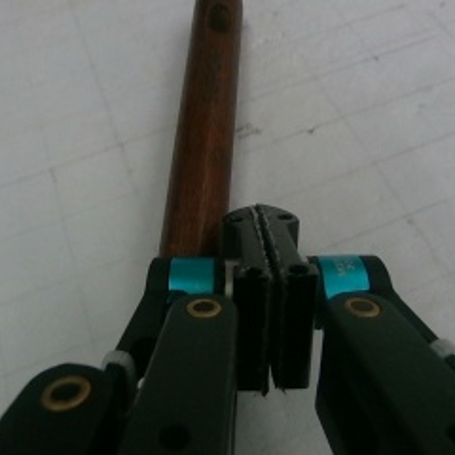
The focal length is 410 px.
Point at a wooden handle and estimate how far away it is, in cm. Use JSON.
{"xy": [198, 192], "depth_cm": 9.6}
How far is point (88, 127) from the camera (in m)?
0.14
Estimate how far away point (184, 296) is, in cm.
7.1
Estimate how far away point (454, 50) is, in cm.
14.3
